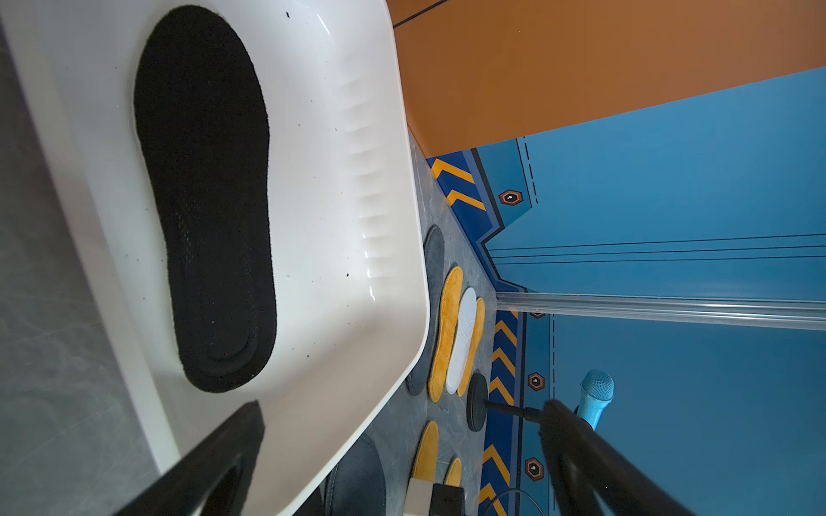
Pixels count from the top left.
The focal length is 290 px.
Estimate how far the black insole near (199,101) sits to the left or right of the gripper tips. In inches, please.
left 5.2 inches
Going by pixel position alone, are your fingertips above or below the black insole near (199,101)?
below
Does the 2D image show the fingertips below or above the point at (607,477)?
above
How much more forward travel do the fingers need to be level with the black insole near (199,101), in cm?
approximately 14.8 centimetres
